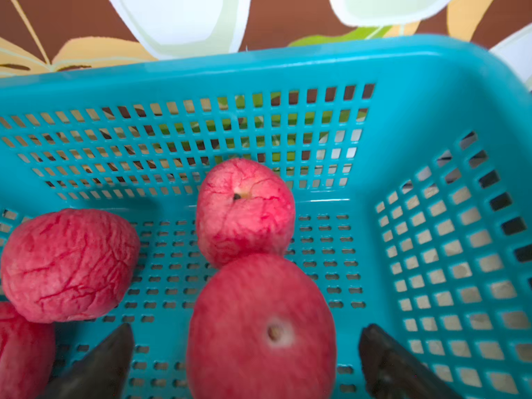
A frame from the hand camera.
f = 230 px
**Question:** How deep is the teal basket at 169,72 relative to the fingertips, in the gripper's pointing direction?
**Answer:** Around 0.086 m forward.

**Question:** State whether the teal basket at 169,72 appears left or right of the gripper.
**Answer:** Left, that's it.

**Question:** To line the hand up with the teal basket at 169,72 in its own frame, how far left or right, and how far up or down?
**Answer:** It's 0.044 m left and 0.091 m up in the gripper's frame.

